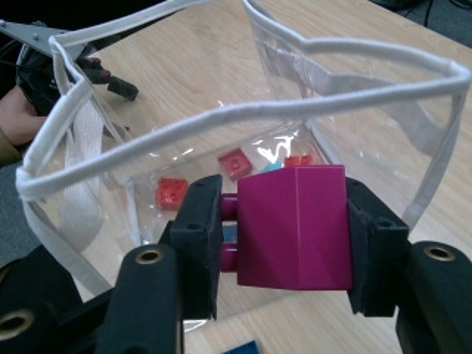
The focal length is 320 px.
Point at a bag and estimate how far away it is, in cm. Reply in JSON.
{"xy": [350, 102], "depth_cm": 15.7}
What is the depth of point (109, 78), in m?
0.448
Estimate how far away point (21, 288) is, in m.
0.408
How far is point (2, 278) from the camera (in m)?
0.423
